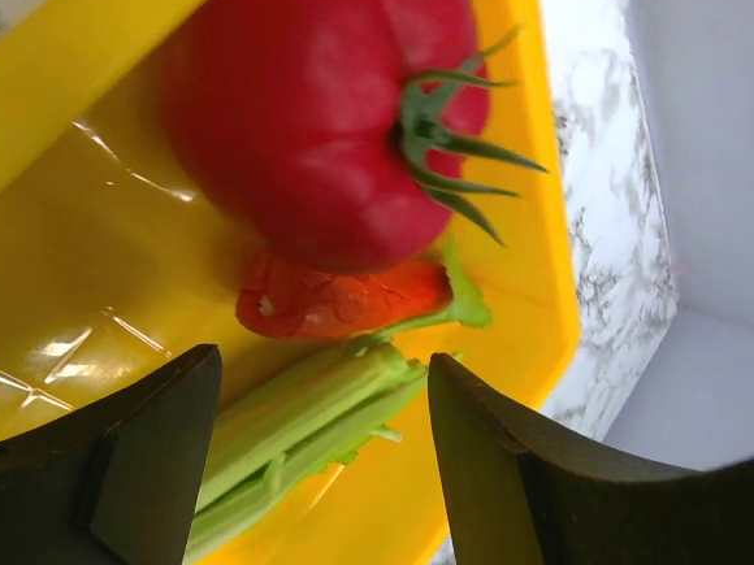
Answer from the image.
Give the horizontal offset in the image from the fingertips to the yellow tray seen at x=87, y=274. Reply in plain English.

64 millimetres left to line up with the yellow tray seen at x=87, y=274.

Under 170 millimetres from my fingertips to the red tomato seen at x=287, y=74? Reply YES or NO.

YES

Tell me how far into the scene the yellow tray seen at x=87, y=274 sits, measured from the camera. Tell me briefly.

About 140 millimetres from the camera.

